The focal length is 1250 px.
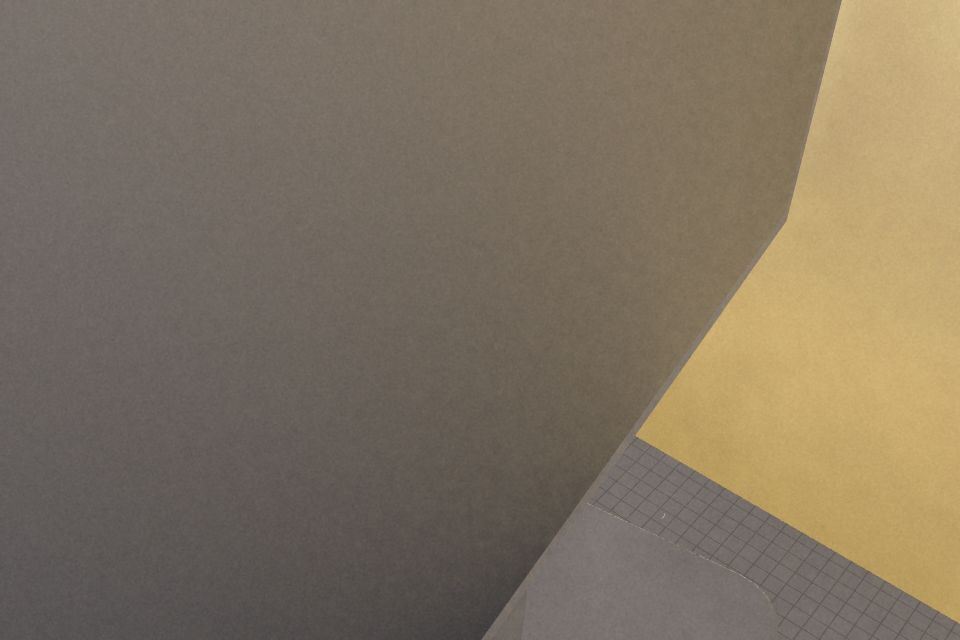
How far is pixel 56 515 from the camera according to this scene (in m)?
0.20

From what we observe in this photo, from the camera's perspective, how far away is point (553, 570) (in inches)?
21.66

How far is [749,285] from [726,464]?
0.456ft

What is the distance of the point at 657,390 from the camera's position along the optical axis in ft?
1.73

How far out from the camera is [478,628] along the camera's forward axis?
0.42 metres

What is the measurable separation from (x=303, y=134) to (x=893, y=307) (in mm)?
494

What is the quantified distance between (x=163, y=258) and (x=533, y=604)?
0.37 meters

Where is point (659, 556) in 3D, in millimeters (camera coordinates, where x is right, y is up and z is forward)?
(80, -105, 559)

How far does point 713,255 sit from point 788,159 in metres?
0.09

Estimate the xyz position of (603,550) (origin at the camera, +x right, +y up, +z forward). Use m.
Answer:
(0.055, -0.103, 0.560)

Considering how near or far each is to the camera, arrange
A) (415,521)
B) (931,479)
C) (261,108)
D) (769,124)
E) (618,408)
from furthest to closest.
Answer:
(931,479) → (769,124) → (618,408) → (415,521) → (261,108)

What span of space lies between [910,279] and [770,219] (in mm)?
86

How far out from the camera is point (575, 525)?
1.870ft

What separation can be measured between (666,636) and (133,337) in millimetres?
380

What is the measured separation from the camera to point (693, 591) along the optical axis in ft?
1.79

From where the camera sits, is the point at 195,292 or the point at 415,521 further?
the point at 415,521

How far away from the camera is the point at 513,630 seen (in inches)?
19.93

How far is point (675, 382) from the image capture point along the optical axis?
0.78 m

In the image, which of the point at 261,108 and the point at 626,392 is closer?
the point at 261,108

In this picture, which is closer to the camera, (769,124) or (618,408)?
(618,408)

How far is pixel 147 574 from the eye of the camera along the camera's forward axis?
0.739ft

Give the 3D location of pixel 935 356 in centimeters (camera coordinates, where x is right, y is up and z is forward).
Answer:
(23.4, -1.9, 64.4)

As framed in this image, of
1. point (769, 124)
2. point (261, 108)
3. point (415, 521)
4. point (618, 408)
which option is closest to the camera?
point (261, 108)
